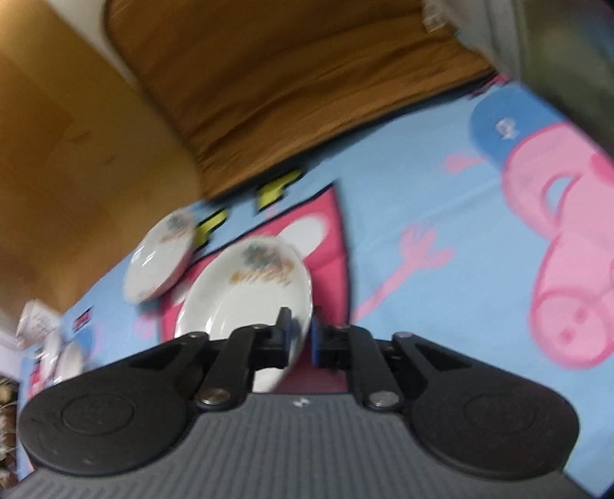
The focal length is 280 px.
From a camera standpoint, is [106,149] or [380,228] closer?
[380,228]

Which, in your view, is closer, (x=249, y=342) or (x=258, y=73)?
(x=249, y=342)

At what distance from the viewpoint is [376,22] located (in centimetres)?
25.7

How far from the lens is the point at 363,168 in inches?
8.56

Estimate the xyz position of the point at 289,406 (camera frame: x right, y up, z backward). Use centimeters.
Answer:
(-0.2, -3.4, -5.4)

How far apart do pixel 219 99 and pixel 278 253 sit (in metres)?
0.23

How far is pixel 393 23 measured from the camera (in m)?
0.26

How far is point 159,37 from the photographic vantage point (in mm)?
219

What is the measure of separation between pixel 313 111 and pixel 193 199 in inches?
7.82

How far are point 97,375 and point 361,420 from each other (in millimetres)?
63

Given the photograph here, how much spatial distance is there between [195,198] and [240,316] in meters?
0.24

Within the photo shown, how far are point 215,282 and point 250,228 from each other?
63 millimetres

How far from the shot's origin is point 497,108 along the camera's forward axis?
7.05 inches

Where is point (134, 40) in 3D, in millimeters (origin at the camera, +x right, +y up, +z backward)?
(-178, 224, -212)

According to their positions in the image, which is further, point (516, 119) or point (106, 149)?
point (106, 149)

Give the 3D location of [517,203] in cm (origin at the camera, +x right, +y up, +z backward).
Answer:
(13.7, 2.7, -13.9)

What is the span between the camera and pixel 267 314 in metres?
0.17

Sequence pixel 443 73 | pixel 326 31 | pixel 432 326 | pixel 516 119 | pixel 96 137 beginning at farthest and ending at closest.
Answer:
pixel 96 137 → pixel 326 31 → pixel 443 73 → pixel 516 119 → pixel 432 326

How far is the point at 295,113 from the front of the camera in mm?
301

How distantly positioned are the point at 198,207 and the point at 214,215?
0.04 meters

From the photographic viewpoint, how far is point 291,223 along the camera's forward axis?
0.23m

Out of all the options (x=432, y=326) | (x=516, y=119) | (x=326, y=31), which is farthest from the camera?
(x=326, y=31)

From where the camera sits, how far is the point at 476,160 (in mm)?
169
